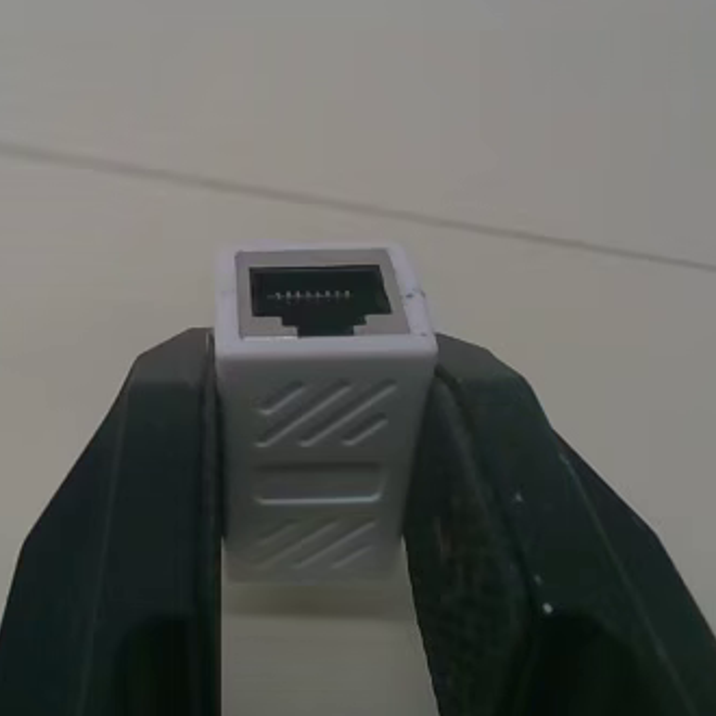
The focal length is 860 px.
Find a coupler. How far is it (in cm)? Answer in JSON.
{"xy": [324, 385], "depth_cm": 7.9}
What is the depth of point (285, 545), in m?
0.090
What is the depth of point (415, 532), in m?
0.083
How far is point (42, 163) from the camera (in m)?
0.209
